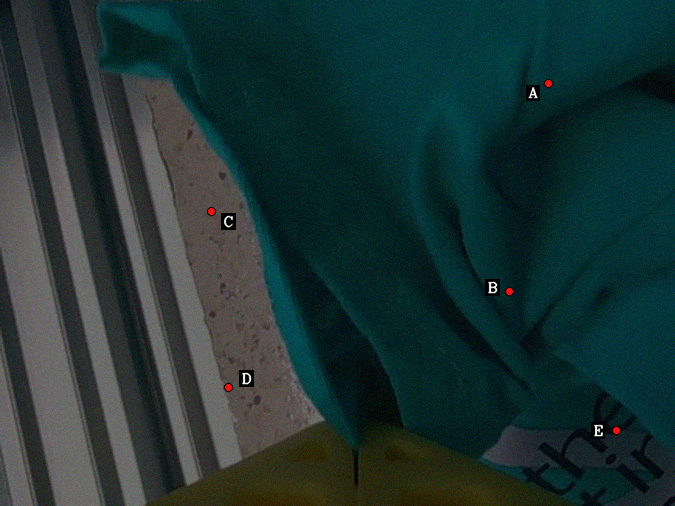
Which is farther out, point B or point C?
Point C

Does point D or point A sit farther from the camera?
Point D

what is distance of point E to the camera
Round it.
16 cm

